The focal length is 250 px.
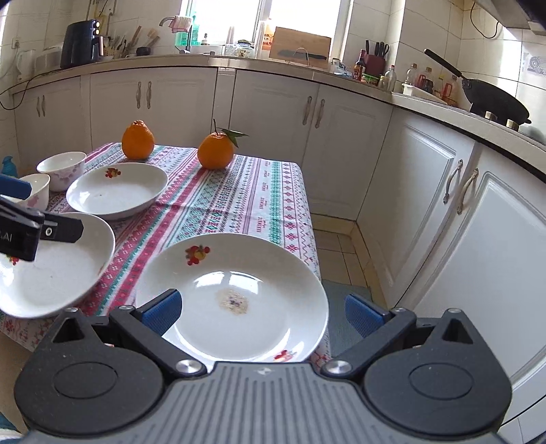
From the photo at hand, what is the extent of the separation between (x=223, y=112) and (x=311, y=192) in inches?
23.93

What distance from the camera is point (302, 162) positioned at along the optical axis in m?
1.222

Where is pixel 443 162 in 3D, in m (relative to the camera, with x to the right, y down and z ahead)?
(0.569, -0.229, 0.637)

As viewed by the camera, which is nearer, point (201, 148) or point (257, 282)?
point (257, 282)

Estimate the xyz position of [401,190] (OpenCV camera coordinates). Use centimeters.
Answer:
(56.1, -18.3, 92.3)

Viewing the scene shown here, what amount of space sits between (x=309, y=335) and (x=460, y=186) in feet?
2.165

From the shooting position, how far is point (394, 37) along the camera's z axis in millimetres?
1015

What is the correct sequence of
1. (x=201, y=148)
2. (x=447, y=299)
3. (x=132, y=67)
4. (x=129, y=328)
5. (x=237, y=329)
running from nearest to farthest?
1. (x=129, y=328)
2. (x=237, y=329)
3. (x=201, y=148)
4. (x=447, y=299)
5. (x=132, y=67)

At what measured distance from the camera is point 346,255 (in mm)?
1287

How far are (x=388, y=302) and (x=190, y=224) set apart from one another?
840mm

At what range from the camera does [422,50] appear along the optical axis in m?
0.963

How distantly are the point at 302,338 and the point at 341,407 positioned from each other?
0.609ft

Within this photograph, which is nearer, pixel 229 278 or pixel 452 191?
pixel 229 278

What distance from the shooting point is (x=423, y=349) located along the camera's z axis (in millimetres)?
57

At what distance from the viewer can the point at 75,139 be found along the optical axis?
115.7 cm

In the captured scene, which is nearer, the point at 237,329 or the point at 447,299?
the point at 237,329

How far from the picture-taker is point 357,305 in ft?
0.386

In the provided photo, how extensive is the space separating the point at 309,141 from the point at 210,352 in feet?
3.702

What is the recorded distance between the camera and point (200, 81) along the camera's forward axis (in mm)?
1005

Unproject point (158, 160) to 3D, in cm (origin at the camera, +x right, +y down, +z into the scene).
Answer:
(-25.1, -17.7, 54.9)

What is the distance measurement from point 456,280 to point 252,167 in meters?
0.629

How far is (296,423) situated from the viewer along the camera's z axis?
1.45 inches

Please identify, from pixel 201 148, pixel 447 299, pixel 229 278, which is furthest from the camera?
pixel 447 299
